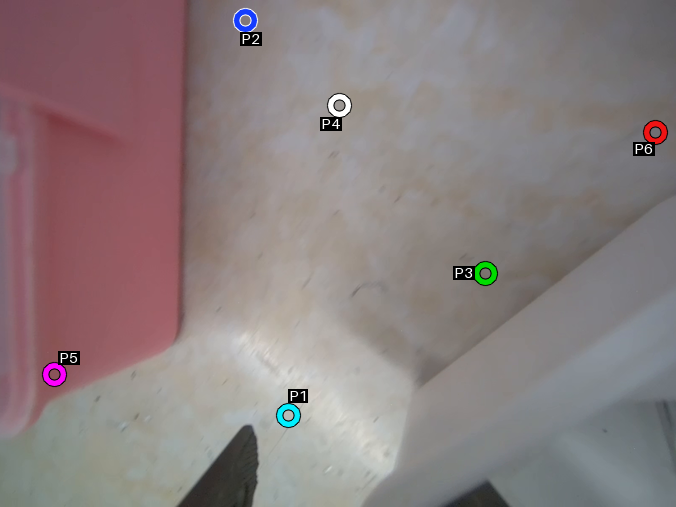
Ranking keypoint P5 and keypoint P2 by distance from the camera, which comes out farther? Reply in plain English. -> It would be keypoint P2.
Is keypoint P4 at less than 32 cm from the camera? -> yes
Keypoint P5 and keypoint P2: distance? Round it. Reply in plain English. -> ~17 cm
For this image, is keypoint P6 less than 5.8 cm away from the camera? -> no
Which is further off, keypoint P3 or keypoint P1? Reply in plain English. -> keypoint P1
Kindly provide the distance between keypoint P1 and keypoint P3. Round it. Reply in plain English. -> 12 cm
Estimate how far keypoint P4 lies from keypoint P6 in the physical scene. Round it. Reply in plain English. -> It comes to 12 cm.
